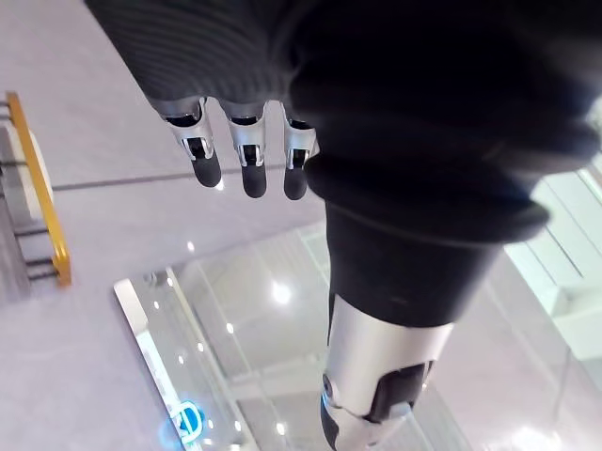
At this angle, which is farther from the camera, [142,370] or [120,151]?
[120,151]

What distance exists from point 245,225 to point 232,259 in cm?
9.3

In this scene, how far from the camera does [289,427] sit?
1.555 ft

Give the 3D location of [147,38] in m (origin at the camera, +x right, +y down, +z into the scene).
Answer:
(-0.037, -0.044, 0.065)

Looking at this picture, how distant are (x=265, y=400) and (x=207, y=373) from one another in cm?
11.0

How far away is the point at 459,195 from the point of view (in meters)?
0.06

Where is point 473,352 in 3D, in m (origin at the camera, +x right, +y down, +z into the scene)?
(0.491, 0.358, 0.847)

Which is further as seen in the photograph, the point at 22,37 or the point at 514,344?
the point at 514,344

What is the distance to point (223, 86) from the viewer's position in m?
0.08

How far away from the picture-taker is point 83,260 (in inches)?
16.81

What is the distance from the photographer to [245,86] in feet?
0.25

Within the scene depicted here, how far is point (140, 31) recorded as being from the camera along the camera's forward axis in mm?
63

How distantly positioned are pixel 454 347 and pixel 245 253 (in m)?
0.66

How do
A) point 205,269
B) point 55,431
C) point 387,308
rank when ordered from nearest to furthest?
point 387,308 → point 55,431 → point 205,269

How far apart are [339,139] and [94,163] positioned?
1.964 ft

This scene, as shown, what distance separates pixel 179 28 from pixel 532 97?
0.231 feet

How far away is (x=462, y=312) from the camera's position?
7.9 centimetres

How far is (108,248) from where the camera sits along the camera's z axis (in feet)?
1.49

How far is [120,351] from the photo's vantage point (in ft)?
1.32

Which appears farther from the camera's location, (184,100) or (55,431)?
(55,431)

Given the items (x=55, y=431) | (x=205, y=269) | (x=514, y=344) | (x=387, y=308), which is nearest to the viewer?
(x=387, y=308)

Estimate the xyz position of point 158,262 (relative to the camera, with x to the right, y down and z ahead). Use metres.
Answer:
(-0.259, 0.051, 0.488)

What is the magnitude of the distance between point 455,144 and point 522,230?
28 millimetres
